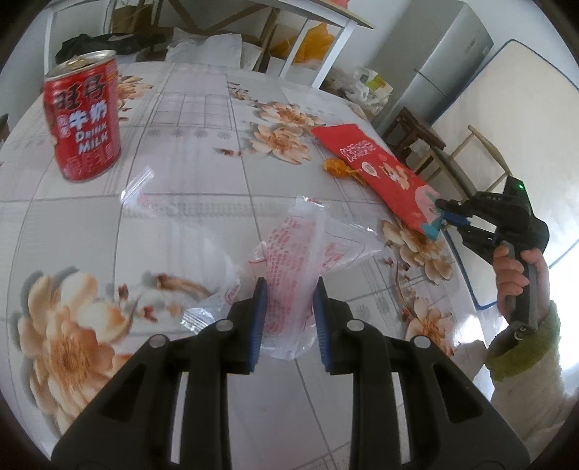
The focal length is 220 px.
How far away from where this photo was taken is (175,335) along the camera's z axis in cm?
9.8

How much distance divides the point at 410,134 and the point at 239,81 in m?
1.298

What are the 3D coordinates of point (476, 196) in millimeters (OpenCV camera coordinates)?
(245, -45, 213)

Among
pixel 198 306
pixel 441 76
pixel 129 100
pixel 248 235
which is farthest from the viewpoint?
pixel 441 76

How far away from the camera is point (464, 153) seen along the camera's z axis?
3.948 ft

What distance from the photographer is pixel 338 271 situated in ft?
0.545

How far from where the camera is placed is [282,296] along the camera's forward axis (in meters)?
0.112

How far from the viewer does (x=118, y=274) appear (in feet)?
0.327

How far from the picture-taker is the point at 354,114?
418 mm

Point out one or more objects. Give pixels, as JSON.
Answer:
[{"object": "milk can", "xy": [83, 115]}, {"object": "clear printed wrapper", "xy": [296, 250]}]

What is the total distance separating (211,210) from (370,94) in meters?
1.865

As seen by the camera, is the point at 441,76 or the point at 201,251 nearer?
the point at 201,251

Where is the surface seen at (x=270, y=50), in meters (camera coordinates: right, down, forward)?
(-0.150, -1.331, 1.241)

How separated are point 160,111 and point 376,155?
0.306 m

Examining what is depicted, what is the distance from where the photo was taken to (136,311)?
3.71 inches

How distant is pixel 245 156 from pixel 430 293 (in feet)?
0.781

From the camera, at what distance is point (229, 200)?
6.49 inches

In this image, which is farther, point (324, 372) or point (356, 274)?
point (356, 274)
